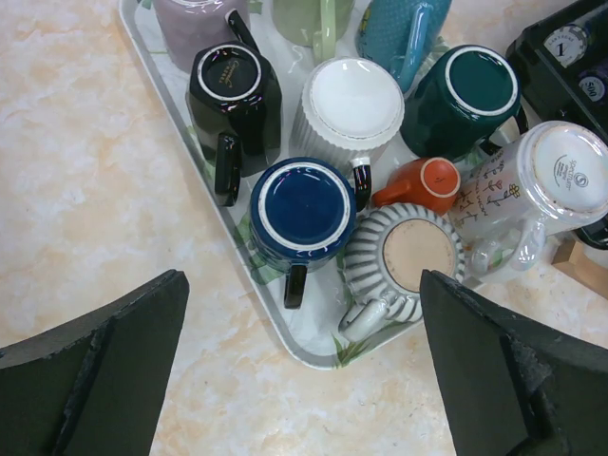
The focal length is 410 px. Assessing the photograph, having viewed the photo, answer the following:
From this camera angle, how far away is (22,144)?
39.1 centimetres

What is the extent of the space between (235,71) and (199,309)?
20.7cm

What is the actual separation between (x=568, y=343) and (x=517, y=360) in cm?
1.2

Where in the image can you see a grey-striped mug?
(410,252)

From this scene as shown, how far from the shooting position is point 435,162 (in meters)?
0.37

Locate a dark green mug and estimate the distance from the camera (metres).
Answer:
(466,86), 0.357 metres

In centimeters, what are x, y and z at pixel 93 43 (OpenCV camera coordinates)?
(-22.1, -19.4, 42.6)

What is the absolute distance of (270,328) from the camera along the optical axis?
1.240 ft

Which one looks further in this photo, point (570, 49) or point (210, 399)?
point (570, 49)

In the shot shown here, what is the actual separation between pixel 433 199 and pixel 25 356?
340 millimetres

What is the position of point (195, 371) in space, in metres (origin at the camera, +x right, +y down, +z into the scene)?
(-0.096, 0.127, 0.361)

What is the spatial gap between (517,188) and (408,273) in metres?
0.11

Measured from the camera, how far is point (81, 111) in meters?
0.41

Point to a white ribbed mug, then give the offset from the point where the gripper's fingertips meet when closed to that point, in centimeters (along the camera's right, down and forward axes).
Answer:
(355, 94), offset (4.2, -12.6, 17.8)

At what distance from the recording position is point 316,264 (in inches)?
13.06

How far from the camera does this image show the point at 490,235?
35.9 centimetres

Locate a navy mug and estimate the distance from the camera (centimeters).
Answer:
(303, 205), 31.5 centimeters

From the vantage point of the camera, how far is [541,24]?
43.0 cm

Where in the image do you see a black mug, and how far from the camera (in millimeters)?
(231, 81), 302 millimeters

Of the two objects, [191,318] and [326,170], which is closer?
[326,170]

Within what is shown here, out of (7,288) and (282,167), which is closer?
(282,167)

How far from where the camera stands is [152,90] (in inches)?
16.59

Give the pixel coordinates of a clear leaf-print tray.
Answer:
(303,353)
